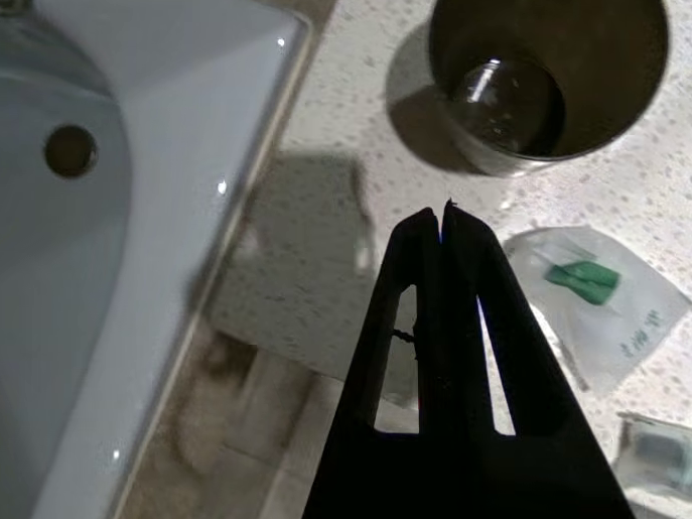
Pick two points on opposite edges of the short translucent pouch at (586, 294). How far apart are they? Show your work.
True size ≈ 8.3 cm
Opposite edges: (524, 232), (649, 357)
Size in the image = √((649 − 524)² + (357 − 232)²) = 177 px
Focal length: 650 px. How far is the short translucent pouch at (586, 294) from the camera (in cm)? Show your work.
Depth = focal length × true size ÷ size in the image = 650 × 8.3 ÷ 177 = 30.5 cm
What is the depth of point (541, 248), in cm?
29.2
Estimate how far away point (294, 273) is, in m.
0.33
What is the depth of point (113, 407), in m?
0.58
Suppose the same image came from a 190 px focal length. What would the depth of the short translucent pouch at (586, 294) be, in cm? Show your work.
Depth = focal length × true size ÷ size in the image = 190 × 8.3 ÷ 177 = 8.9 cm
